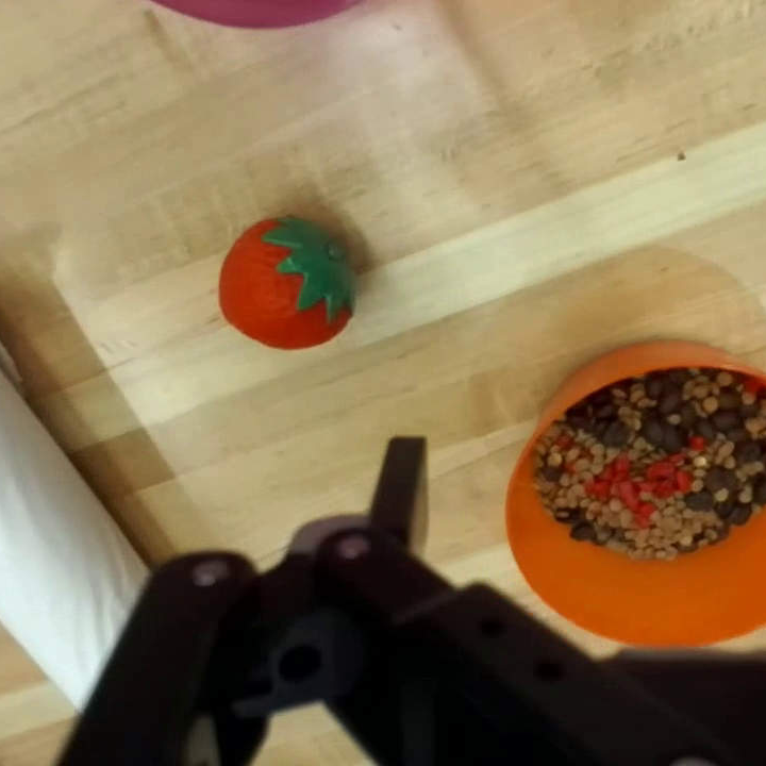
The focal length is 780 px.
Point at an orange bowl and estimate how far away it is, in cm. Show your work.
Pixel: (701, 599)
Endpoints: (614, 640), (750, 367)
Span in pixels = sqrt((750 - 614)^2 + (640 - 367)^2) = 305 px
True span: about 11.8 cm
Depth = focal length * true span / span in pixels = 780 * 11.8 / 305 = 30.2 cm
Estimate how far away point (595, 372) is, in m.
0.276
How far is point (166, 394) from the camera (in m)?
0.311
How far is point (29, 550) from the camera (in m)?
0.287
